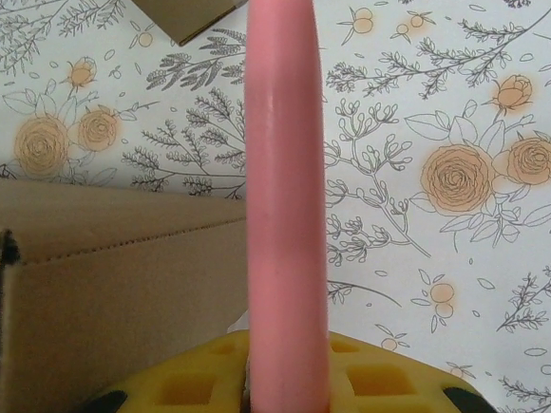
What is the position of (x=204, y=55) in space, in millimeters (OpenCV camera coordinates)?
(-44, -93, 229)

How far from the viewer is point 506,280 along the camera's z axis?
8.03 inches

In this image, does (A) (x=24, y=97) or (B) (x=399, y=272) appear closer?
(B) (x=399, y=272)

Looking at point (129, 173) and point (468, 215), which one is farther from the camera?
point (129, 173)

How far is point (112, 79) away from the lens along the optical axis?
23.8cm

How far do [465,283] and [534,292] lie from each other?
3.7 cm

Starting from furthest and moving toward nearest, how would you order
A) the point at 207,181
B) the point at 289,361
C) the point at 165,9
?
the point at 207,181 > the point at 165,9 > the point at 289,361

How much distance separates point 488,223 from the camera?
205mm

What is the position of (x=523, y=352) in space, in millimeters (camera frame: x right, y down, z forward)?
(138, 81, 203)

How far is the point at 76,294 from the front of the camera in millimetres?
59

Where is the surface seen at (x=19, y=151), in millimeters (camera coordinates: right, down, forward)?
(-171, -37, 247)

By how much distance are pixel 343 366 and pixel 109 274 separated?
4.7cm

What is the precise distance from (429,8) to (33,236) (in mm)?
233

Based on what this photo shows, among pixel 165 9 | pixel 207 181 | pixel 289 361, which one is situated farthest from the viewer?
pixel 207 181

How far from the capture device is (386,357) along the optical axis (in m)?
0.074

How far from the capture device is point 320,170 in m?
0.055

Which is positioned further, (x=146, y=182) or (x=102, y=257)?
(x=146, y=182)

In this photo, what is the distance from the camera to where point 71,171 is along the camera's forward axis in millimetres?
241

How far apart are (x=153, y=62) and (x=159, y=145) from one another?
0.174 ft

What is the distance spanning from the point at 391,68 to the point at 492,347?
0.551 feet

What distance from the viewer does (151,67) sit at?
23.4 cm

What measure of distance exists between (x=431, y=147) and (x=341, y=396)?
7.08 inches

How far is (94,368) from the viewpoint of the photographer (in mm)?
64
